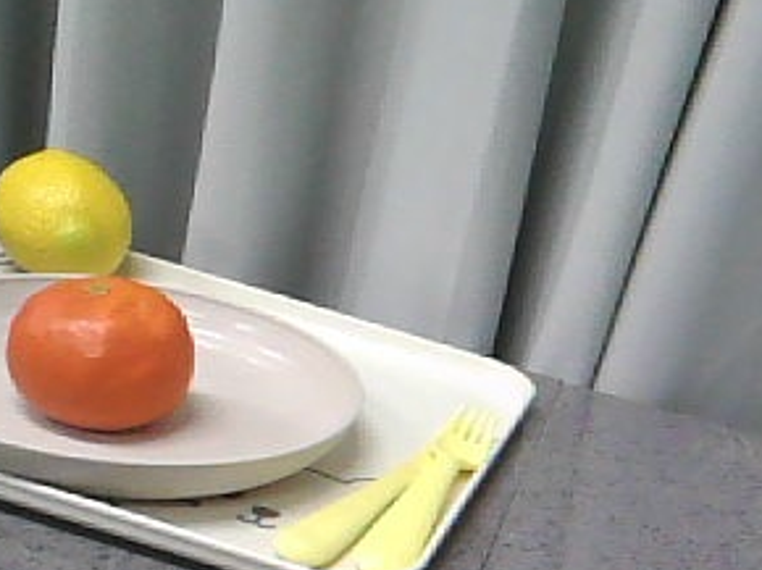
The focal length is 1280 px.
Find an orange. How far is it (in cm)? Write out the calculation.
Position in the image: (98, 345)
Opposite edges: (99, 277), (99, 429)
Span in pixels = 429 − 277 = 152 px
Real span ≈ 6.5 cm
Distance from the camera = focal length × real span / span in pixels = 1280 × 6.5 / 152 = 54.7 cm
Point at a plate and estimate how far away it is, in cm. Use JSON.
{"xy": [274, 397], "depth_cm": 63.8}
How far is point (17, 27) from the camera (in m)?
0.72
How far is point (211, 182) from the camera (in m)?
0.71
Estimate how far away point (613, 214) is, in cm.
68.5
